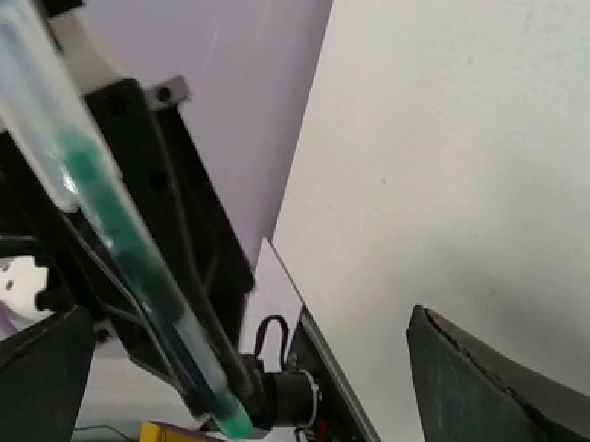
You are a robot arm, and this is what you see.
Question: how far away is the spot at (462, 38) from the camera in this shot
Round it.
Answer: approx. 20 in

Question: distance from camera to the spot at (331, 64)? Round it.
Answer: approx. 30 in

Question: How much distance separates the camera from the spot at (221, 194)? Round it.
Answer: approx. 34 in

Question: Q: distance between the spot at (462, 38) and the spot at (331, 64)? Round it.
Answer: approx. 11 in

Question: How far away from the viewer does the spot at (497, 288) sit? Round it.
Answer: approx. 17 in

